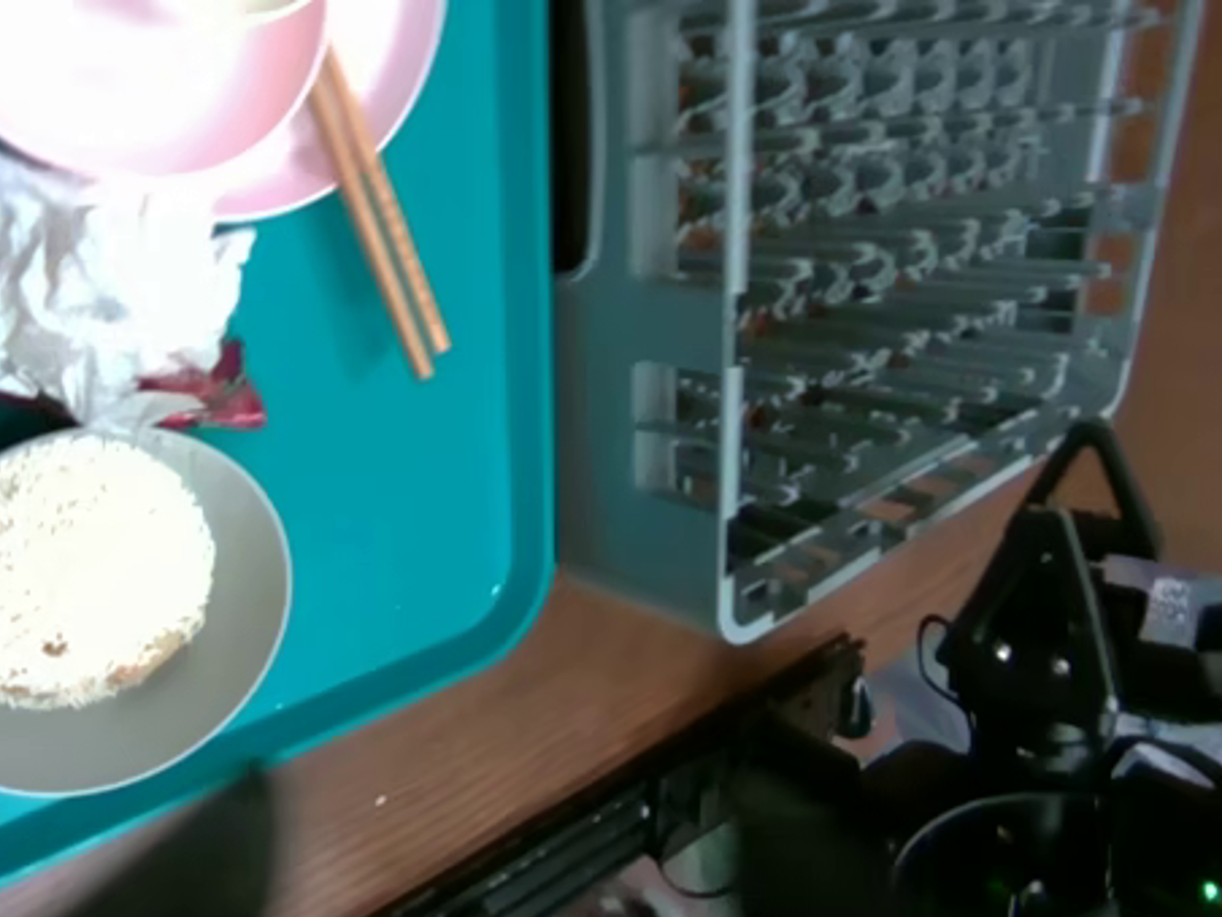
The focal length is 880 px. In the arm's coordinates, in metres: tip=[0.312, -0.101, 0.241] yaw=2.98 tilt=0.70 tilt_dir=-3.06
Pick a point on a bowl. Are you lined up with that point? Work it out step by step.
Bowl: pixel (123, 93)
Going straight down, the gripper lands at: (12, 412)
Error right in the picture: about 0.040 m
Error up in the picture: about 0.097 m
Picture right, in the arm's axes = (cos(yaw), sin(yaw)) = (cos(2.98), sin(2.98)) = (-0.987, 0.161)
Picture up, in the arm's axes = (-sin(yaw), cos(yaw)) = (-0.161, -0.987)
Move = error right * picture right + error up * picture up = 0.040 * (-0.987, 0.161) + 0.097 * (-0.161, -0.987) = (-0.055, -0.089) m
Target = tip + move = (0.312, -0.101) + (-0.055, -0.089) = (0.257, -0.190) m
Distance to move = sqrt((-0.055)^2 + (-0.089)^2) = 0.105 m
Lined up (within 0.02 m)? 0.105 >= 0.02, so no
